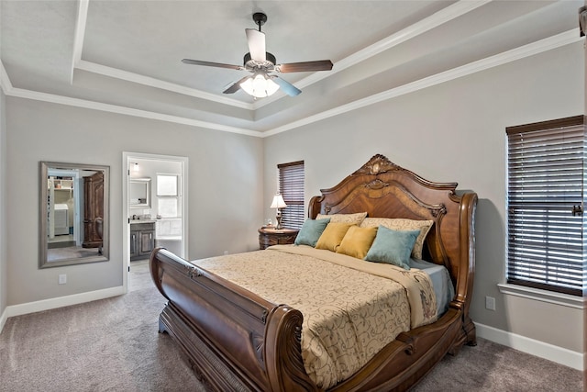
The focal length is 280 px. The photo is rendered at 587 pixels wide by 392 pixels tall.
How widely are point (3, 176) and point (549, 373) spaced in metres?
5.60

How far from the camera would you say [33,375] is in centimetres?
225

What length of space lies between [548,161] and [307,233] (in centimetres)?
243

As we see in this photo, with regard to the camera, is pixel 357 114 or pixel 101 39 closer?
pixel 101 39

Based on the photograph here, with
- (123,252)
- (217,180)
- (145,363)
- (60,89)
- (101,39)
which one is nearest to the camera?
(145,363)

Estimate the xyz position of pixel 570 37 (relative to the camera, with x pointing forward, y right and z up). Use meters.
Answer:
(2.32, 2.26, 1.30)

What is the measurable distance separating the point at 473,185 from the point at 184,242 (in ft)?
13.6

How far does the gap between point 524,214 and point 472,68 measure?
1505mm

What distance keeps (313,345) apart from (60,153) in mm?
4071

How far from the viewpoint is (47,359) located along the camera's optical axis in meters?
2.46

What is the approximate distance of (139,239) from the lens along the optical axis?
20.7ft

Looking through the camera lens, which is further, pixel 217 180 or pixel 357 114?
pixel 217 180

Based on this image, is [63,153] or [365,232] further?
[63,153]

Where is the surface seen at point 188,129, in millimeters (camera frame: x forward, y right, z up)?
(4766, -1760, 1106)

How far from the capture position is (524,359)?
2424 mm

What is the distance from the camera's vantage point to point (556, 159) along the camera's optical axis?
96.0 inches

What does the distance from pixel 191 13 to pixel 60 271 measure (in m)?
3.56

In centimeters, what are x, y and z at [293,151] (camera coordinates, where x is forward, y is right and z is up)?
(507, -1, 78)

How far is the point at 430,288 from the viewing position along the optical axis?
7.74 feet

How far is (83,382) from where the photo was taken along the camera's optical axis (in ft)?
7.07

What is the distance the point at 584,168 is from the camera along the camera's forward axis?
0.59 meters

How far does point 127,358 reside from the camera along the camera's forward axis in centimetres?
246

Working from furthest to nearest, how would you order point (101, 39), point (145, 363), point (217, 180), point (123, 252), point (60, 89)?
point (217, 180) → point (123, 252) → point (60, 89) → point (101, 39) → point (145, 363)
